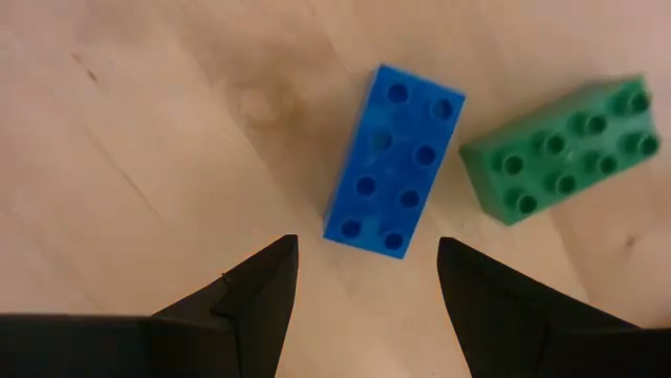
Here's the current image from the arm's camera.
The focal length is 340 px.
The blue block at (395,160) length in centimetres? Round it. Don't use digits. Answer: six centimetres
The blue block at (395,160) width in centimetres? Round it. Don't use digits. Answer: three centimetres
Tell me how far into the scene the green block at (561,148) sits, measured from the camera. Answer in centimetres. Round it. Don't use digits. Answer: thirteen centimetres
